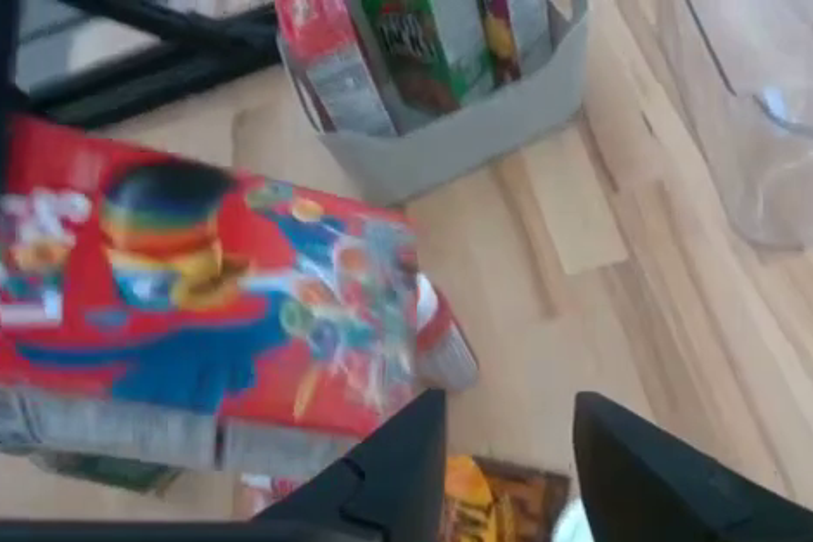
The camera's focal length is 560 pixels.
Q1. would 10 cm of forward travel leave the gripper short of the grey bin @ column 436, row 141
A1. yes

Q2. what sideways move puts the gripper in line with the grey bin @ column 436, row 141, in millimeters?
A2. It comes to 32 mm left.

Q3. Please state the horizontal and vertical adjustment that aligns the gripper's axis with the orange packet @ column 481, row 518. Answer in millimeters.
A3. The gripper should go 3 mm left and 151 mm down.

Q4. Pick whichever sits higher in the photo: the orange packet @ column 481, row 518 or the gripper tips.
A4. The gripper tips are higher in the photo.

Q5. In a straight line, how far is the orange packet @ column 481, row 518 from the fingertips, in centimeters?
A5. 21.0 cm away.

